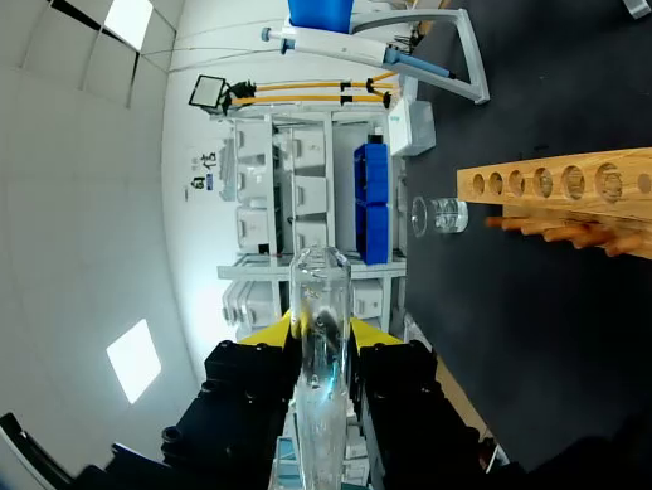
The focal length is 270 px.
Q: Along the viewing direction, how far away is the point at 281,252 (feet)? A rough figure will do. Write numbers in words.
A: seven feet
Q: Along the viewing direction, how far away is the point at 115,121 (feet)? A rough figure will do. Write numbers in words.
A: five feet
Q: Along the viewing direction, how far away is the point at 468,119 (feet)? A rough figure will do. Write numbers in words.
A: one foot
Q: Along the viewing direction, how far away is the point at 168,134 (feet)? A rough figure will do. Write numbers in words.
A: seven feet
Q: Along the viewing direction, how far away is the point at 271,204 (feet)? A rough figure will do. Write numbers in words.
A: six feet
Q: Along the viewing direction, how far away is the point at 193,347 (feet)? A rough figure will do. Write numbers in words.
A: nine feet
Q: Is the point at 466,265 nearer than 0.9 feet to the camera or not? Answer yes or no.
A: no
